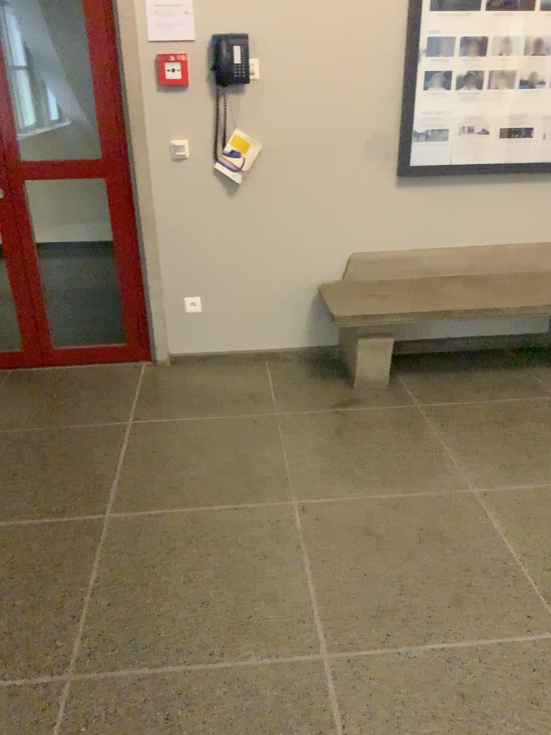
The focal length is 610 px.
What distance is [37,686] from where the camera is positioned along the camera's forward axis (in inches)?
63.3

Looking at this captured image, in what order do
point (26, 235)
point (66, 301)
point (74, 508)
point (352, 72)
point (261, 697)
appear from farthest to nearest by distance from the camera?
point (66, 301), point (26, 235), point (352, 72), point (74, 508), point (261, 697)

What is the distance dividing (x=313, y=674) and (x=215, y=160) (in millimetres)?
2326

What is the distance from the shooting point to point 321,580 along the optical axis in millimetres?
1933

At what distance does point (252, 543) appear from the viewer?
2.10 m

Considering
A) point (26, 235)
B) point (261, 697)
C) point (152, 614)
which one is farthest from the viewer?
point (26, 235)

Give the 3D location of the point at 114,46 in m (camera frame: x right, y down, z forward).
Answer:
(-0.73, -1.44, 2.80)

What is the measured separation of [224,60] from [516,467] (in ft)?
7.17

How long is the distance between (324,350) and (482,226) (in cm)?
108

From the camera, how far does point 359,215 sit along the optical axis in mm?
3213

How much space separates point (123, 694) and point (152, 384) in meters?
1.81

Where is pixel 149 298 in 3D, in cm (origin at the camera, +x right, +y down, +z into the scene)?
(-68, -33, 332)

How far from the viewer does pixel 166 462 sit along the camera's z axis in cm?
255

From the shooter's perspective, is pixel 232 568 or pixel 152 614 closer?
pixel 152 614

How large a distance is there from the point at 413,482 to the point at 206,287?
1555 millimetres

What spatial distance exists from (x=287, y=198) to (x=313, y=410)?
110 centimetres

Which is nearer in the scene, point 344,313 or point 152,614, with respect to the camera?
point 152,614

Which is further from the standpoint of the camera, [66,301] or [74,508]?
[66,301]

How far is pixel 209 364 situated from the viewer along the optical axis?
3.42 metres

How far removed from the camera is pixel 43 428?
284 centimetres

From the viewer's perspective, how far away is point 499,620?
177 cm

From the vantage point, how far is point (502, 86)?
3.00 m

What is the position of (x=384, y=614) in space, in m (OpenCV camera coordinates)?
(0.32, 0.75, 1.80)
